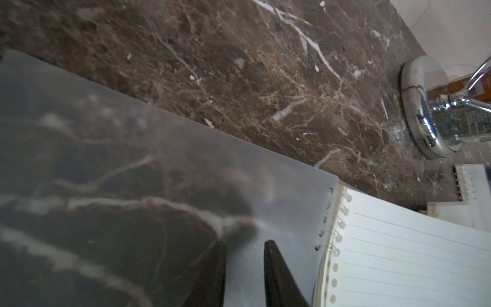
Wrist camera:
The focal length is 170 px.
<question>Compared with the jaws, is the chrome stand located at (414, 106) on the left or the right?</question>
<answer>right</answer>
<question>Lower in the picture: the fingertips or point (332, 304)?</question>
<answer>point (332, 304)</answer>
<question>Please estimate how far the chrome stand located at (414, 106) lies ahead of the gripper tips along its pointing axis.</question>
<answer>16.4 centimetres</answer>
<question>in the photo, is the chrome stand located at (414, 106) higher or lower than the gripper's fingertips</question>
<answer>higher</answer>
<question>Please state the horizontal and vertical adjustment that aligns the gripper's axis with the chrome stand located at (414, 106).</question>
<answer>right by 22.5 centimetres, up by 3.8 centimetres</answer>
